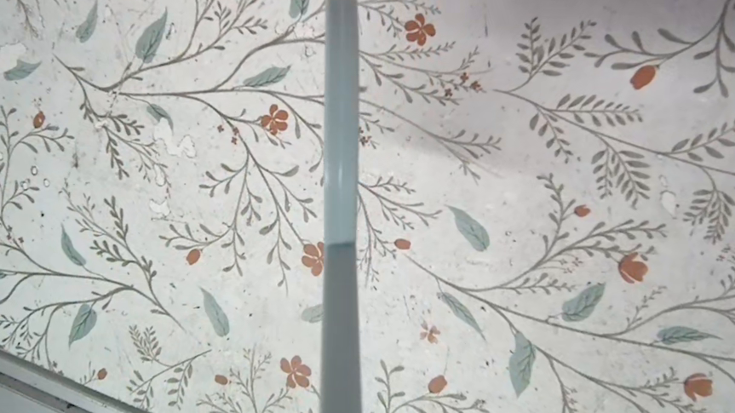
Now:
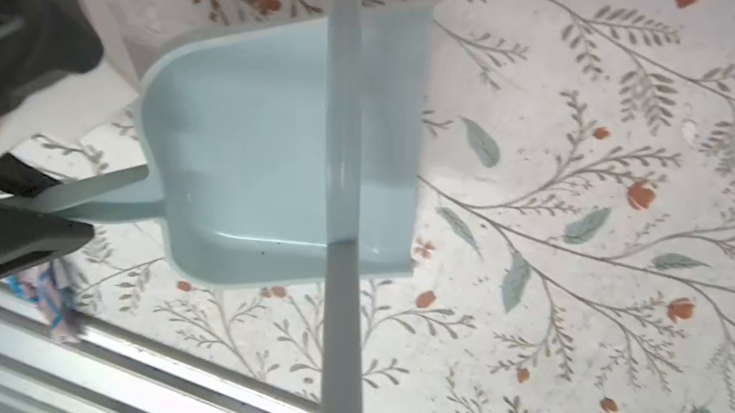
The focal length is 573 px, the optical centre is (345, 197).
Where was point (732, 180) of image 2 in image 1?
[724, 247]
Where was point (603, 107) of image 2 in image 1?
[580, 186]
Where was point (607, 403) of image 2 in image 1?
out of view
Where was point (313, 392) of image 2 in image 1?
out of view
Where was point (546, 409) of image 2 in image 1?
out of view
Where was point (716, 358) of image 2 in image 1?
out of view
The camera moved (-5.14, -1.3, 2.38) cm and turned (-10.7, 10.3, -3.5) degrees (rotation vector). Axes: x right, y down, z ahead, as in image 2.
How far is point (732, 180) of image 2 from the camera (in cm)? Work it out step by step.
Same point in image 1: (724, 247)
Lens distortion: small
Without the rotation = (724, 247) rotated by (10.7, -10.3, 3.5) degrees = (590, 158)
Shift in x = 590 − 732 = -142 px
Pixels from centre = 590 − 345 = 245 px
Depth = (focal length × move right − pixels from centre × move ahead) ÷ shift = (573 × (-5.14) − 245 × 2.38) ÷ (-142) = (-2945.22 − 583.1) ÷ (-142) = -3528.32 ÷ (-142) = 24.8 cm
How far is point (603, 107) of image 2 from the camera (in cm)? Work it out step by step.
Same point in image 1: (580, 186)
Lens distortion: small
Without the rotation = (580, 186) rotated by (10.7, -10.3, 3.5) degrees = (473, 92)
Shift in x = 473 − 603 = -130 px
Pixels from centre = 473 − 345 = 128 px
Depth = (focal length × move right − pixels from centre × move ahead) ÷ shift = (573 × (-5.14) − 128 × 2.38) ÷ (-130) = (-2945.22 − 304.64) ÷ (-130) = -3249.86 ÷ (-130) = 25.0 cm
